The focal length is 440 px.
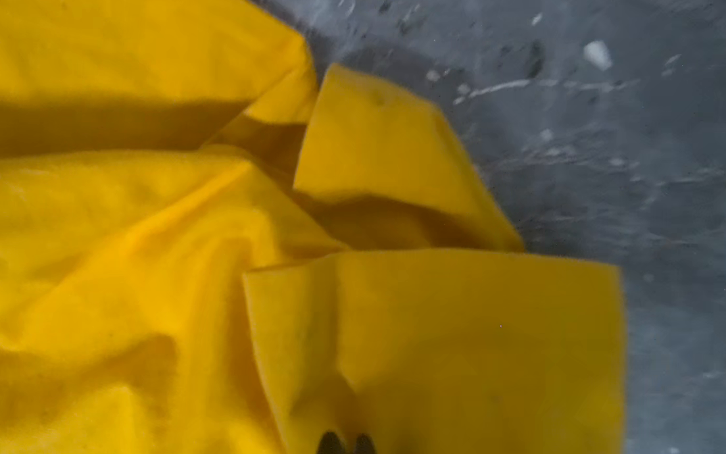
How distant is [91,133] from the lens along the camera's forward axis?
13.4 cm

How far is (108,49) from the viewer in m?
0.13

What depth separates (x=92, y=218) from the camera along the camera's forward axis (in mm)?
124

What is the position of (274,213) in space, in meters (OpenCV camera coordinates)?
(-0.025, -0.004, 0.125)

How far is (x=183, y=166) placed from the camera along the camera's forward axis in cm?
12.4

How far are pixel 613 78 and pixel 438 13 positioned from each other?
57mm

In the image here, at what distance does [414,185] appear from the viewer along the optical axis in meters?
0.13

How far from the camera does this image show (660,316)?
14.8 centimetres

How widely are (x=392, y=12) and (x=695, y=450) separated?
0.17 meters

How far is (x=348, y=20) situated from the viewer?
134 millimetres

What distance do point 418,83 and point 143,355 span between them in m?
0.12

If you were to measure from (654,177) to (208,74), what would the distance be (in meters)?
0.14

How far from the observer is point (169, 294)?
0.13m

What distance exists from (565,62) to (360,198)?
7.5 cm

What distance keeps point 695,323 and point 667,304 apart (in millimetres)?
11

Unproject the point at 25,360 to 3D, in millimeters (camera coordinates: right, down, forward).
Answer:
(-105, 39, 139)

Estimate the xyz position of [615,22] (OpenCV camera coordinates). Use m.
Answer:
(0.077, -0.058, 0.133)

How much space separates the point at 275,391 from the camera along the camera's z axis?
107 millimetres
